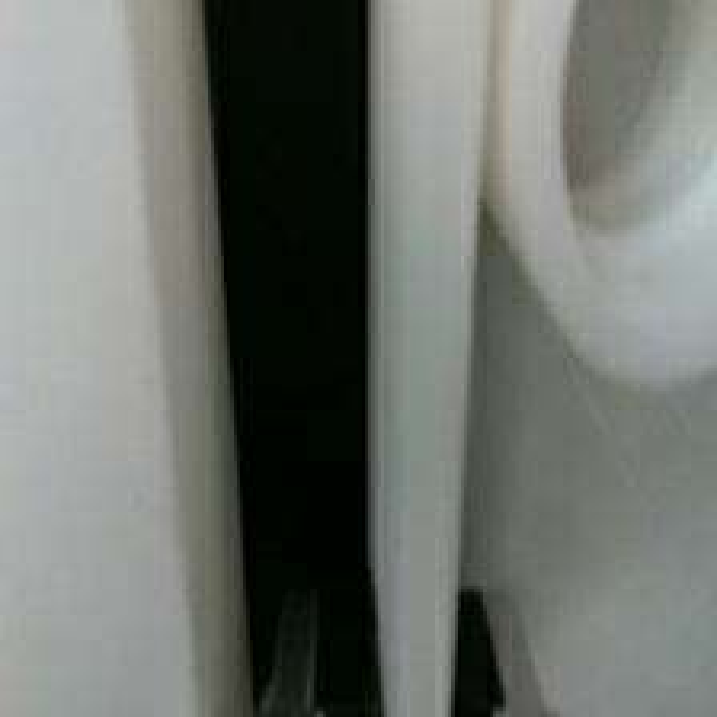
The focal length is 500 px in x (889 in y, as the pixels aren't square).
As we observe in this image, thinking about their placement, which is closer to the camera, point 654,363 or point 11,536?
point 11,536

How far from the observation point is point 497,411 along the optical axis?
0.082 meters

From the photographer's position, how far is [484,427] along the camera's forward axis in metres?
0.082

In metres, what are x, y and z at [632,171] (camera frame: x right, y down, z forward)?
(0.039, -0.015, 0.074)

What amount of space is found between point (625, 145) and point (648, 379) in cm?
2.3

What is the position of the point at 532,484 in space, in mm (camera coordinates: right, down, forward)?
(29, 13, 86)

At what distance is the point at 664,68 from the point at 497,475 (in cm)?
4.2

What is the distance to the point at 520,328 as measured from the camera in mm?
78

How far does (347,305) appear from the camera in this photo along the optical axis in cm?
6.4

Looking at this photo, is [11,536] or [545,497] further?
[545,497]

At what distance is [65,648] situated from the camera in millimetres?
55

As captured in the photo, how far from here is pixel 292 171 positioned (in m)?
0.061

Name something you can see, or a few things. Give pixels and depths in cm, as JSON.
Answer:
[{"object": "socket", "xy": [609, 193], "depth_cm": 7.4}]

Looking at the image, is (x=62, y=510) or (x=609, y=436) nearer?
(x=62, y=510)

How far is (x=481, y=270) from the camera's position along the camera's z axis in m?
0.076

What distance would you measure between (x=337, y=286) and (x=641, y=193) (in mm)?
46

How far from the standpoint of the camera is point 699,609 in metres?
0.097
